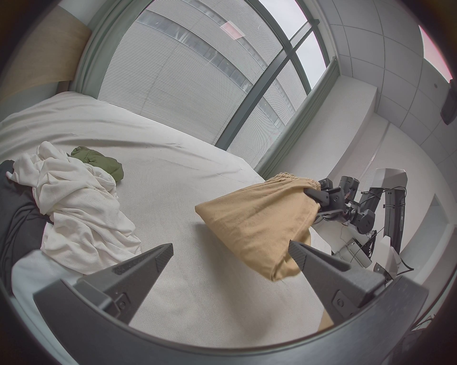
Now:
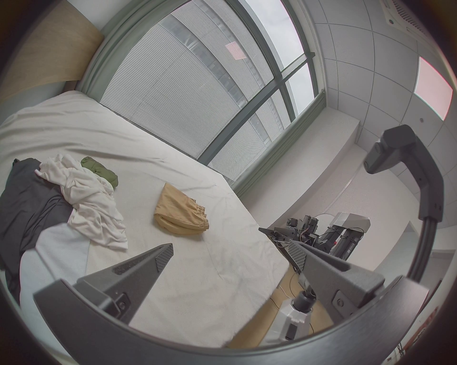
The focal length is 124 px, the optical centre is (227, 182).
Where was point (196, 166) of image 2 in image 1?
[216, 151]
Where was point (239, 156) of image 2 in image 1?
[259, 136]
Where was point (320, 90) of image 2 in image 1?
[331, 59]
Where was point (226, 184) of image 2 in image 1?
[250, 168]
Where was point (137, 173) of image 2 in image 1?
[150, 160]
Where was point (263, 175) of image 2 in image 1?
[286, 155]
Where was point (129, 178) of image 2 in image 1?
[140, 166]
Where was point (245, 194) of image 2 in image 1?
[269, 176]
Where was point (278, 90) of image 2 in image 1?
[289, 61]
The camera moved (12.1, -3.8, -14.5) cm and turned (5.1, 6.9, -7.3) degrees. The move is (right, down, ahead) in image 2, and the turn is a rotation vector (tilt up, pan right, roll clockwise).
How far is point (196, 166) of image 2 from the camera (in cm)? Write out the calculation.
Same point in image 1: (216, 151)
Lens distortion: small
Without the rotation = (216, 151) rotated by (-5.1, -6.9, 7.3) degrees = (204, 160)
Disparity in x = 204 - 196 = 8 px, too small to triangulate
Estimated depth ~ 131.5 cm
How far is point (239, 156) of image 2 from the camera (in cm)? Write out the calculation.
Same point in image 1: (259, 136)
Lens distortion: small
Without the rotation = (259, 136) rotated by (-5.1, -6.9, 7.3) degrees = (247, 152)
Disparity in x = 247 - 239 = 8 px, too small to triangulate
Estimated depth ~ 187.3 cm
